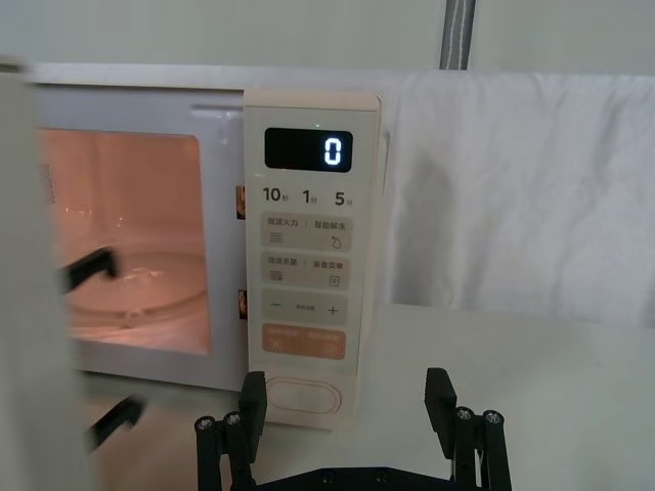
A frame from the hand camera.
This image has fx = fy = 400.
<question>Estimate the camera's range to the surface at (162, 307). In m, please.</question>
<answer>0.39 m</answer>
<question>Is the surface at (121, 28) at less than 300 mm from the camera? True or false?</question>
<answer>false</answer>
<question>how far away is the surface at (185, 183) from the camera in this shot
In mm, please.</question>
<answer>576 mm</answer>
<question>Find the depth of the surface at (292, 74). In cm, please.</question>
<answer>57 cm</answer>
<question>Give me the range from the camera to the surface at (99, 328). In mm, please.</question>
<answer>353 mm</answer>
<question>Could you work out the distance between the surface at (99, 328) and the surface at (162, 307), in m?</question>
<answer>0.06 m</answer>
